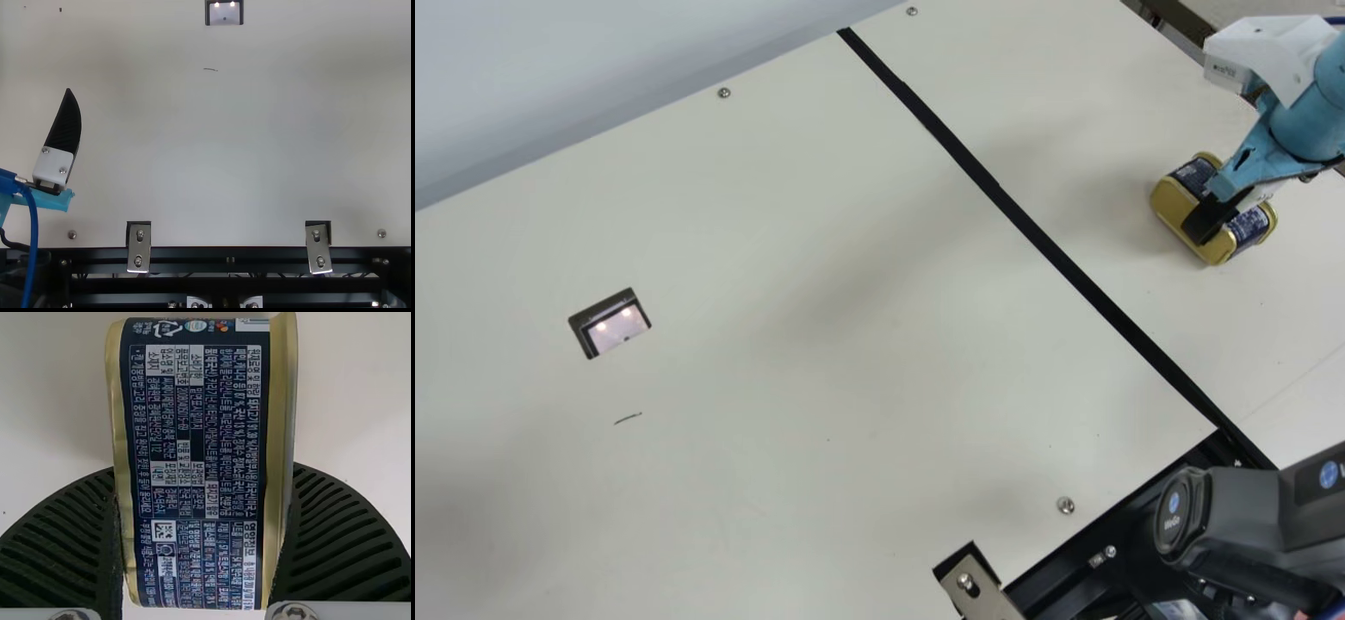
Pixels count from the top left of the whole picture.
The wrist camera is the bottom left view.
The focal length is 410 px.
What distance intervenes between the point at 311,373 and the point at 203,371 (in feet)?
0.265

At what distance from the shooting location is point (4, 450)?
178 millimetres

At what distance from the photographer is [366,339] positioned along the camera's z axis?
163mm

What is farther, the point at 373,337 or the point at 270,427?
the point at 373,337

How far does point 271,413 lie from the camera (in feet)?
0.331

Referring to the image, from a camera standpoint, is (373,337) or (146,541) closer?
(146,541)

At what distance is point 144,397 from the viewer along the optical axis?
103 millimetres

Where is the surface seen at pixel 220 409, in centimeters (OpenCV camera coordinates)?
(0.4, -1.4, 10.2)

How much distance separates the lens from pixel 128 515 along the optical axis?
0.362ft

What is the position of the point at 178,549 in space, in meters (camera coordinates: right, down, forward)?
(-0.007, 0.023, 0.112)

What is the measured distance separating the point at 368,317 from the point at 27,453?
0.154 metres

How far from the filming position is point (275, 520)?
4.20 inches

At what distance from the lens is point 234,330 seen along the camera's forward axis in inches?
3.94

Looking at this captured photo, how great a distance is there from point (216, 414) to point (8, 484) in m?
0.122

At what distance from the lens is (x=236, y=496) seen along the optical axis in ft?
0.348

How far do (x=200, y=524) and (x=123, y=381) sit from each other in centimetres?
4.2

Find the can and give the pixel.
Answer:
[200, 445]
